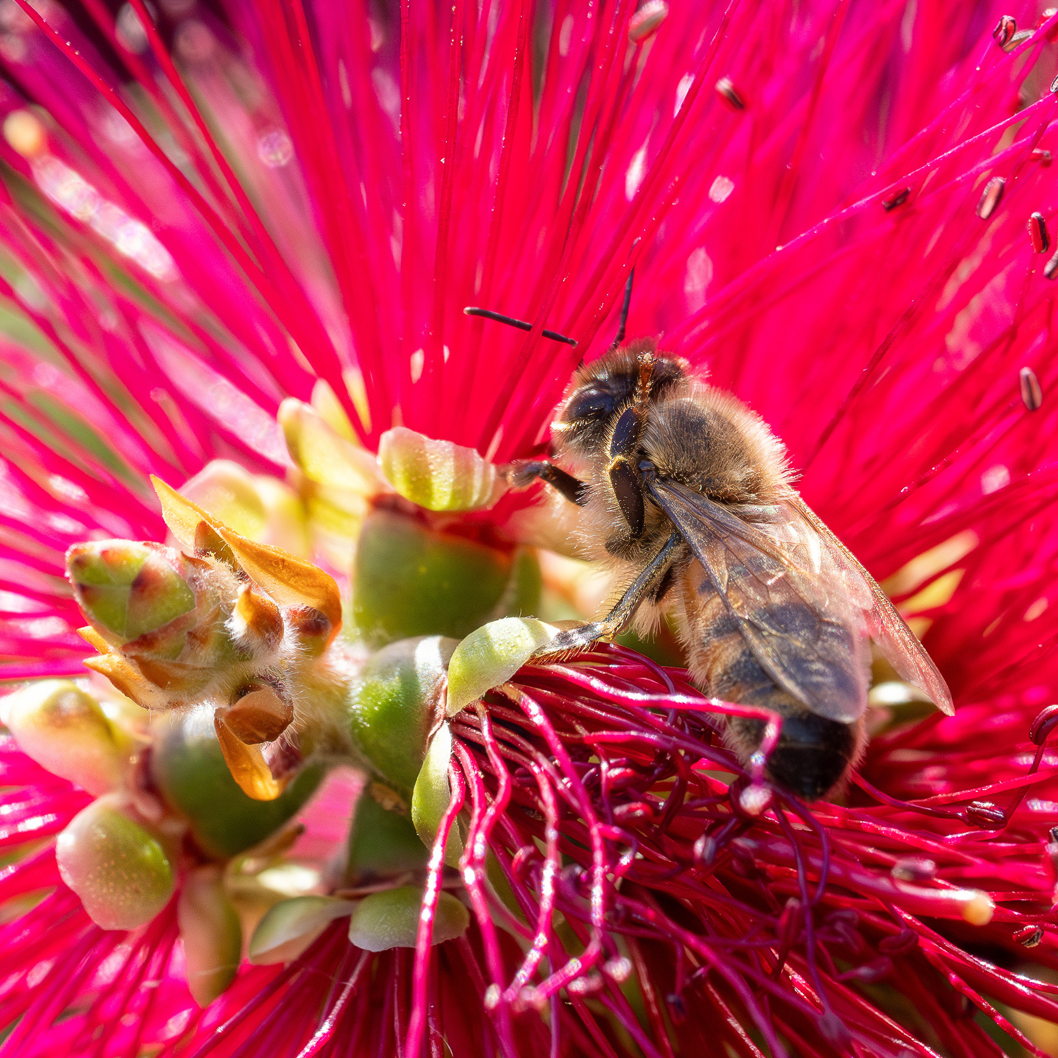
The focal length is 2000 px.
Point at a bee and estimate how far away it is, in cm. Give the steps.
Pixel: (725, 561)
Opposite edges: (581, 366), (860, 751)
Size in pixels = √((860 − 581)² + (751 − 366)²) = 475 px
True size ≈ 1.2 cm
Distance = focal length × true size ÷ size in pixels = 2000 × 1.2 ÷ 475 = 5.1 cm
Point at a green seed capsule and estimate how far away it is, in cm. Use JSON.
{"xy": [431, 582], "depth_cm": 5.7}
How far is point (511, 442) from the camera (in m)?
0.057
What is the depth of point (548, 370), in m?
0.055
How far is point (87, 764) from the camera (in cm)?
5.5
